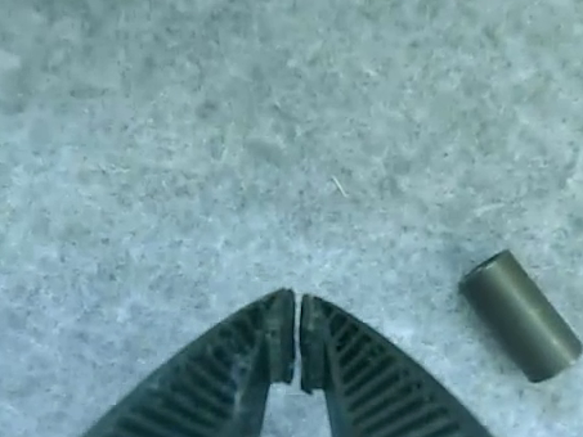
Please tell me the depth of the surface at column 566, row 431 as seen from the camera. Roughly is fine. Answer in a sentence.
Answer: From the viewpoint of this photo, the surface at column 566, row 431 is 6 inches away.
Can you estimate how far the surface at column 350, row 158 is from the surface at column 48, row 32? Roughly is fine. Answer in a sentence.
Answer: Going straight from the surface at column 48, row 32 to the surface at column 350, row 158 covers 4 inches.
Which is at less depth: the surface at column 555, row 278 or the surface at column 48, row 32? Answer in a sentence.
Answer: In this photo, of the surface at column 555, row 278 and the surface at column 48, row 32, the one closer to the camera is the surface at column 555, row 278.
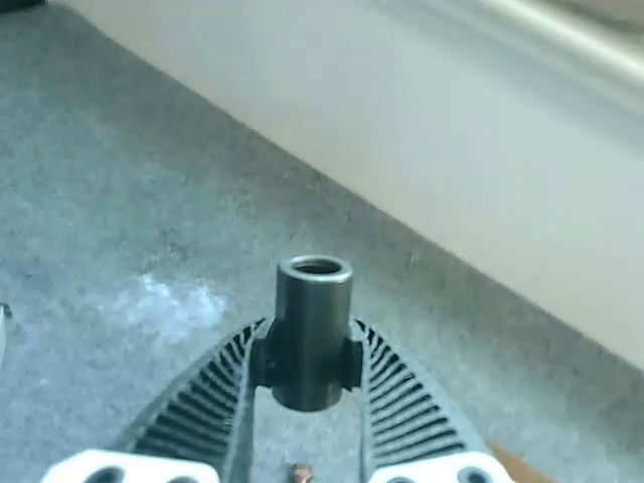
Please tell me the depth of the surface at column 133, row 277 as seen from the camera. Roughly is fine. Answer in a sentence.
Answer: From the viewpoint of this photo, the surface at column 133, row 277 is 16 inches away.
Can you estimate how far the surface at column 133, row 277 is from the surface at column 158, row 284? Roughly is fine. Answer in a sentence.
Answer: Going straight from the surface at column 158, row 284 to the surface at column 133, row 277 covers 1 inch.
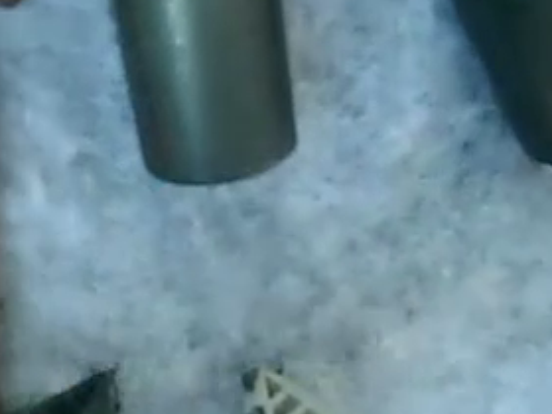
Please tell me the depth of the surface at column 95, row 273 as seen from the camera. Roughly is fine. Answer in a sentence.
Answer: From the viewpoint of this photo, the surface at column 95, row 273 is 4 inches away.
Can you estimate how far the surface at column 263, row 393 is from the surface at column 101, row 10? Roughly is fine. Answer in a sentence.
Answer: Going straight from the surface at column 101, row 10 to the surface at column 263, row 393 covers 2 inches.
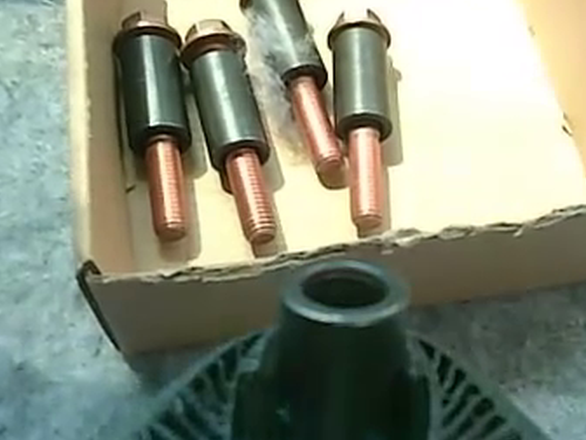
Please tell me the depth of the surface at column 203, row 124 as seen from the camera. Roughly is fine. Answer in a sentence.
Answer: From the viewpoint of this photo, the surface at column 203, row 124 is 9 inches away.
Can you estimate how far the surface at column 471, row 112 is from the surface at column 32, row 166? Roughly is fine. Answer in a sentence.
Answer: Going straight from the surface at column 32, row 166 to the surface at column 471, row 112 covers 5 inches.
